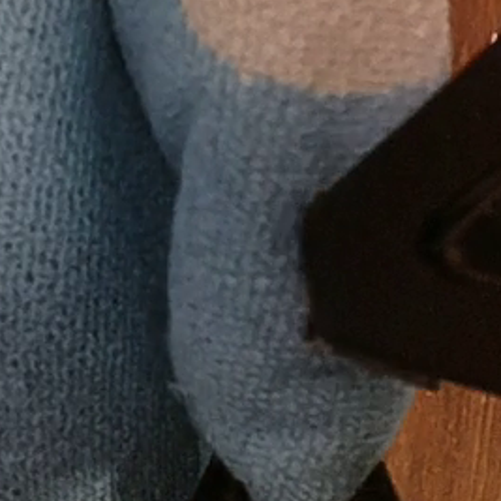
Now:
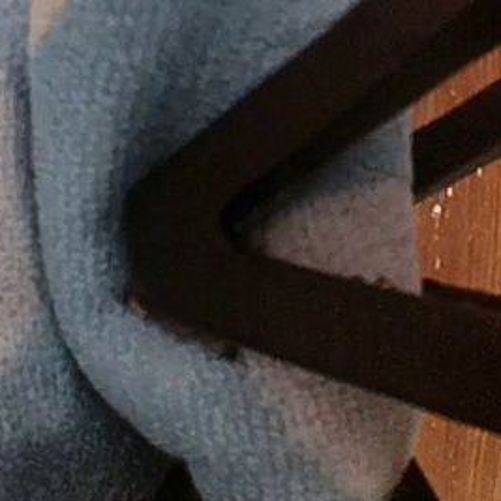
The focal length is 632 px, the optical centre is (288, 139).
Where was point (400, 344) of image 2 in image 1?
on the gripper
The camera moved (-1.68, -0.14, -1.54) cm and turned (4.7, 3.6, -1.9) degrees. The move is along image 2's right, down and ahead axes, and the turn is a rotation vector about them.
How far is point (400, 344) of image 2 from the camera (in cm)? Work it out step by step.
Same point in image 1: it moves with the camera, so can't triangulate
Depth by eye ≈ 5.4 cm
